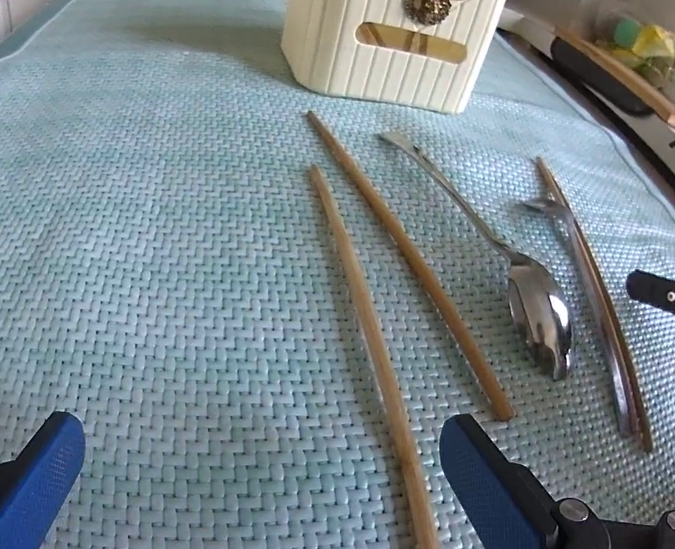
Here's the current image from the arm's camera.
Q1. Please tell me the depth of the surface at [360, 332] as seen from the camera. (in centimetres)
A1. 17.9

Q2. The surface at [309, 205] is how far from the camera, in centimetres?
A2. 22.6

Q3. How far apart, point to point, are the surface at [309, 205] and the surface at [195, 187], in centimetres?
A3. 6.1

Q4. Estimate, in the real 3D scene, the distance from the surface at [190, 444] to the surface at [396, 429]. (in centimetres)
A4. 7.2

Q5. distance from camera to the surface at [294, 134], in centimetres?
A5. 27.1

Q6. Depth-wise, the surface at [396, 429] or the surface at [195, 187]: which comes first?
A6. surface at [396, 429]

